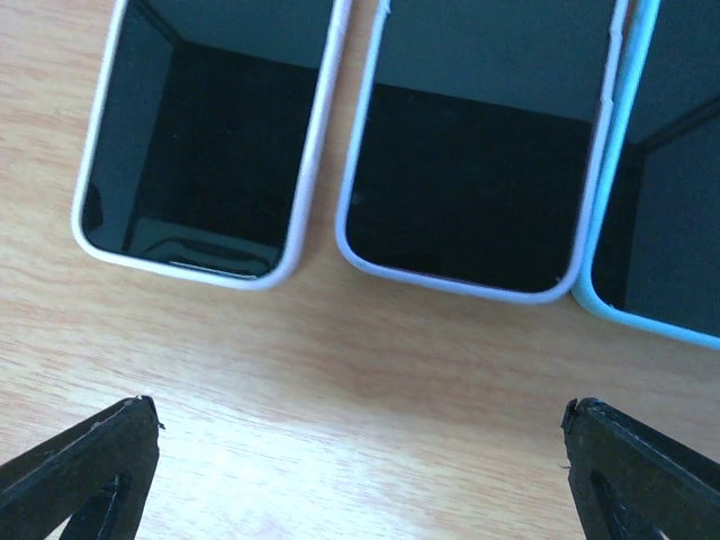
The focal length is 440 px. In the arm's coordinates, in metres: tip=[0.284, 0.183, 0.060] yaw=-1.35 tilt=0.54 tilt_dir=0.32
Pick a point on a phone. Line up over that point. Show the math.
Phone: at (214, 98)
Going straight down, the gripper lands at: (368, 383)
Gap right in the image ~ -0.049 m
Gap up in the image ~ 0.092 m
Image right, in the arm's axes = (cos(yaw), sin(yaw)) = (cos(-1.35), sin(-1.35)) = (0.219, -0.976)
Image up, in the arm's axes = (-sin(yaw), cos(yaw)) = (0.976, 0.219)
Move = gap right * image right + gap up * image up = -0.049 * (0.219, -0.976) + 0.092 * (0.976, 0.219) = (0.079, 0.068) m
New position = tip + move = (0.284, 0.183) + (0.079, 0.068) = (0.363, 0.251) m
Length of the move = sqrt(0.079**2 + 0.068**2) = 0.104 m
Lined up to begin with (within 0.02 m)? 0.104 >= 0.02, so no
